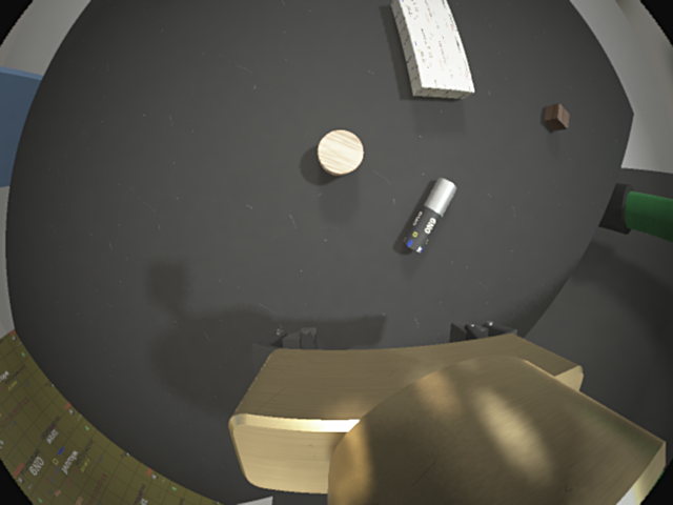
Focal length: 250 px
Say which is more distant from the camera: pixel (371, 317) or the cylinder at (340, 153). pixel (371, 317)
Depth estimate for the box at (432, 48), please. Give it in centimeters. 14.5
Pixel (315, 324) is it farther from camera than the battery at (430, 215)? yes
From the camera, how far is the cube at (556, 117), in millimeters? 161
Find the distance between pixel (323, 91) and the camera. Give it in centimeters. 17.4
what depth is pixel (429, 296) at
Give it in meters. 0.227
